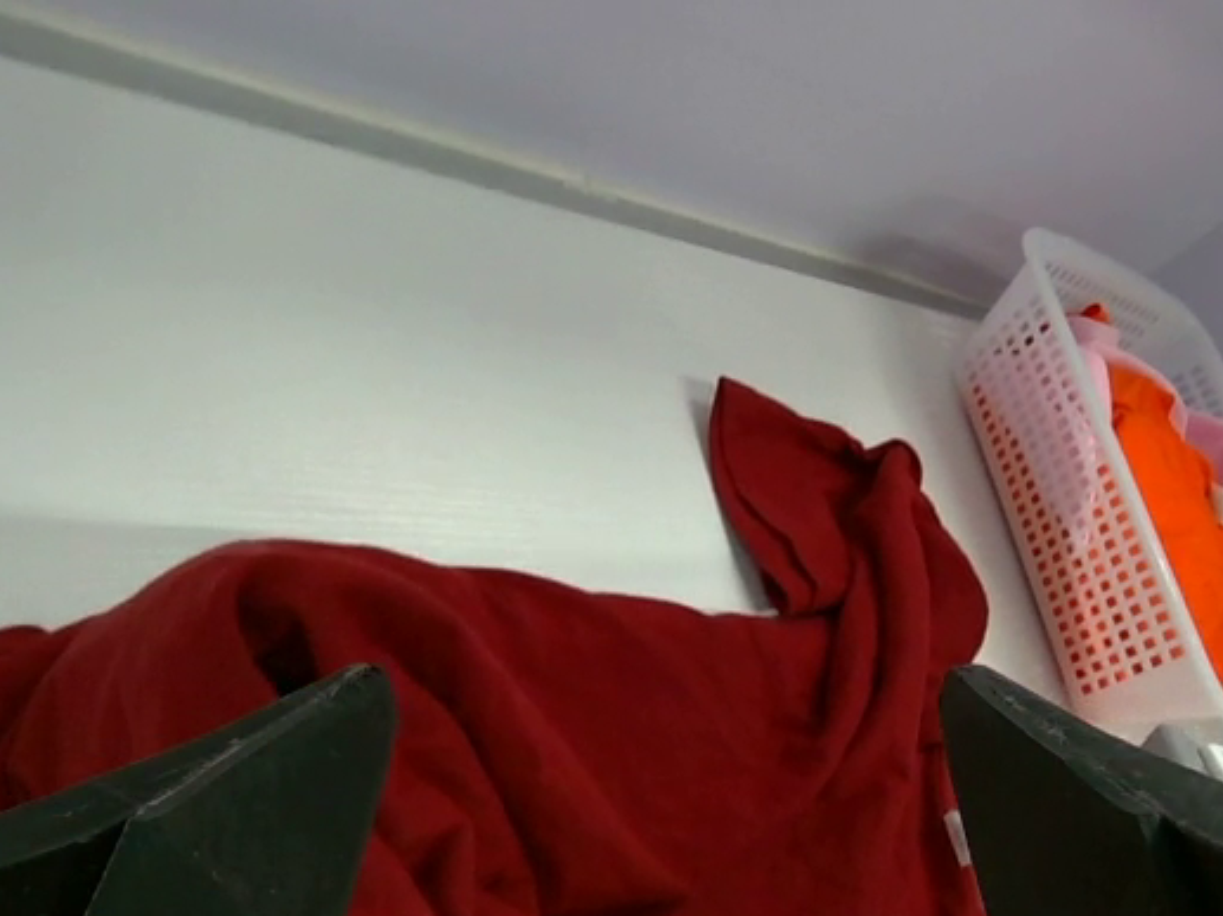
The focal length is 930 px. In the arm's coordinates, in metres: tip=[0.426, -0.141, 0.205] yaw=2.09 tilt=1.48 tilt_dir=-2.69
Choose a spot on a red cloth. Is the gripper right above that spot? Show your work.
Red cloth: pixel (663, 893)
Going straight down, the gripper lands at: (414, 847)
Offset right in the image ≈ 0.113 m
Offset up in the image ≈ 0.017 m (measured parallel to the ground, though from here the point appears below the landing spot)
Image right, in the arm's axes = (cos(yaw), sin(yaw)) = (cos(2.09), sin(2.09)) = (-0.496, 0.868)
Image up, in the arm's axes = (-sin(yaw), cos(yaw)) = (-0.868, -0.496)
Move = offset right * image right + offset up * image up = 0.113 * (-0.496, 0.868) + 0.017 * (-0.868, -0.496) = (-0.071, 0.090) m
Goal = tip + move = (0.426, -0.141) + (-0.071, 0.090) = (0.355, -0.051) m
Distance to move = sqrt((-0.071)^2 + 0.090^2) = 0.115 m
Lined up (within 0.02 m)? 0.115 >= 0.02, so no
